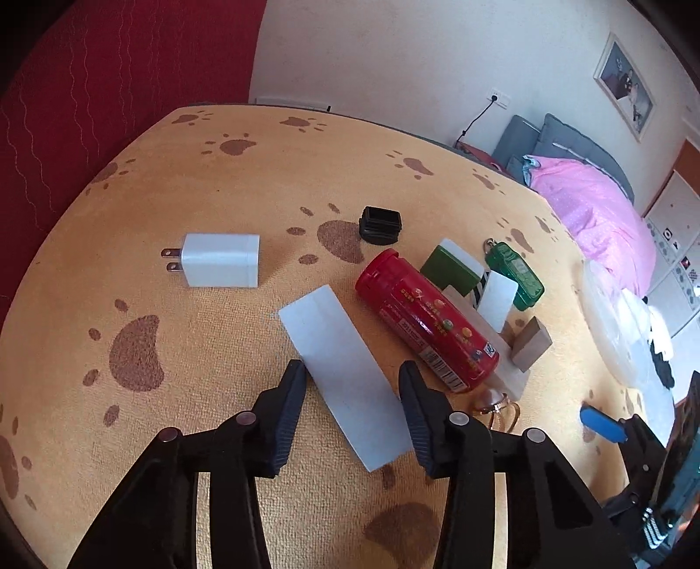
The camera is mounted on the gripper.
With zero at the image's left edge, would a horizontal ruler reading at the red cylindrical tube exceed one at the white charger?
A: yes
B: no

A

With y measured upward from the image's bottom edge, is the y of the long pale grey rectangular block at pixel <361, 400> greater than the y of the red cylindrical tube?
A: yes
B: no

B

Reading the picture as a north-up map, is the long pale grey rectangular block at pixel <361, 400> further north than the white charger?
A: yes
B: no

B

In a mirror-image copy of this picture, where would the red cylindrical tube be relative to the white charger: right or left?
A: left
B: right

A

